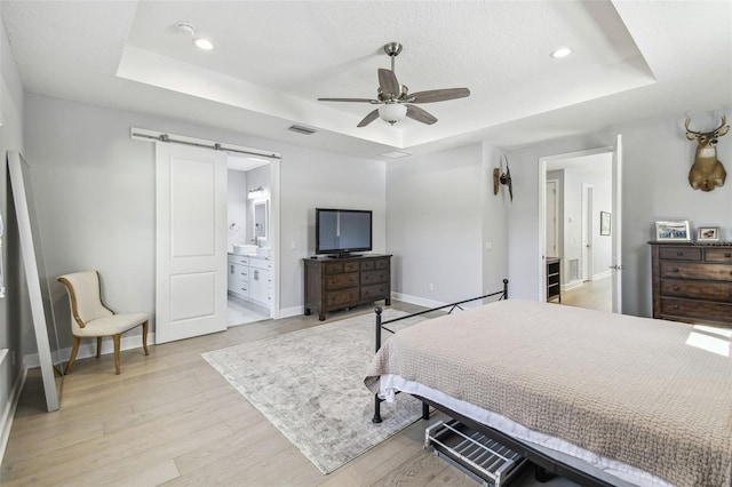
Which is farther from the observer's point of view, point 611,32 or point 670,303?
point 670,303

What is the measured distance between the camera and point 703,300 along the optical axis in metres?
3.21

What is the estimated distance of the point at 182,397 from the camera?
8.66ft

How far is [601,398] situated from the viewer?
1.29 meters

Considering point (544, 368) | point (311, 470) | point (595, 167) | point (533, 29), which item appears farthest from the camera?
point (595, 167)

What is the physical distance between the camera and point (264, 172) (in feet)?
20.9

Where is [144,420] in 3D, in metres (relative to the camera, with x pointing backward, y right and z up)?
(-2.32, -1.53, -1.22)

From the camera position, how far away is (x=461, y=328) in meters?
2.15

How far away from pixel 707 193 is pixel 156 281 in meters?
6.04

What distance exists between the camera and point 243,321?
15.5ft

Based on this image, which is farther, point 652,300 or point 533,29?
point 652,300

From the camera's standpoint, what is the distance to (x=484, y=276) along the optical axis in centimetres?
492

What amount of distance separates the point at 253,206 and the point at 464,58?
5149 mm

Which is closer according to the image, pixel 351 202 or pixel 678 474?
pixel 678 474

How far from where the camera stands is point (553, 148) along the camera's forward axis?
4.74 m

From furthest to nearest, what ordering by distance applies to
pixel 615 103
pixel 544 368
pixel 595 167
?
pixel 595 167, pixel 615 103, pixel 544 368

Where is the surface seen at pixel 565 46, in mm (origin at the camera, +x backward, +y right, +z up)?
(-2805, 1665, 1645)

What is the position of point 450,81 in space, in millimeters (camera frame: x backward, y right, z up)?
(-3469, 867, 1669)

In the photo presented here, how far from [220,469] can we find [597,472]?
1.81 meters

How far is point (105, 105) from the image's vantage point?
3.45 meters

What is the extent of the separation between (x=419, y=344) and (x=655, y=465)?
41.6 inches

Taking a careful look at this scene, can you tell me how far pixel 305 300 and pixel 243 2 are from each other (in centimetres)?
379

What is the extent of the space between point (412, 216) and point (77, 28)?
4.65 metres
